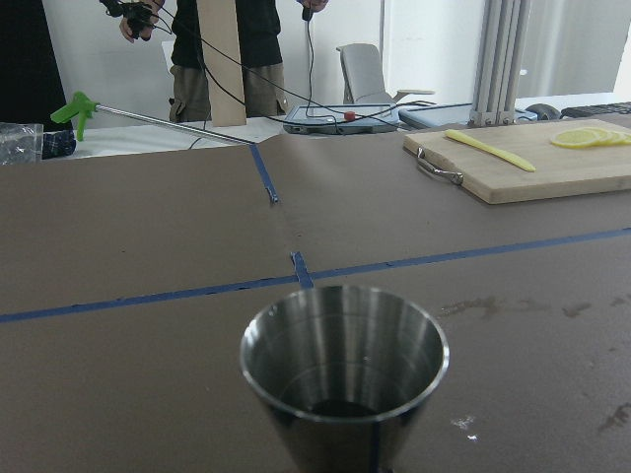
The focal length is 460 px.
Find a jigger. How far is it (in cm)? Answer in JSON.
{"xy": [345, 364], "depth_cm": 20.9}
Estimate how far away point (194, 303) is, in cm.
33.1
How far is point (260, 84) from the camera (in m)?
1.571
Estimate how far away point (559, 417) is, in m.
0.231
